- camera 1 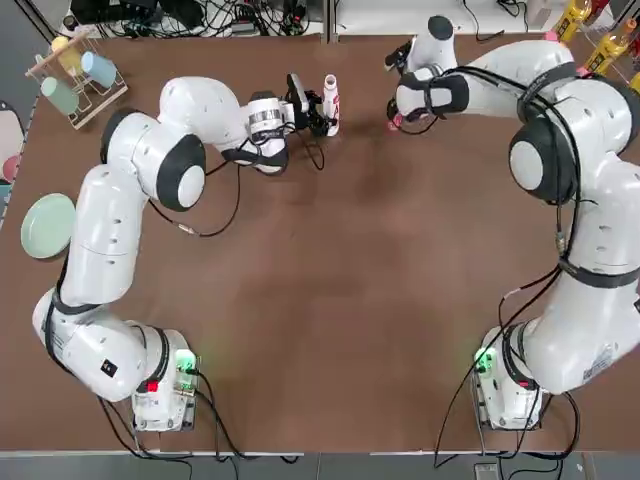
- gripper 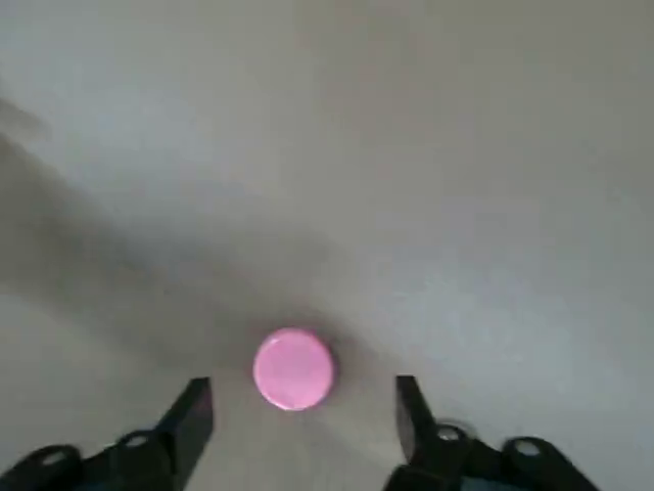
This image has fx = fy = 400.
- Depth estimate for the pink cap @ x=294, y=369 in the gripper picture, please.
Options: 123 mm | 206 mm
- 206 mm
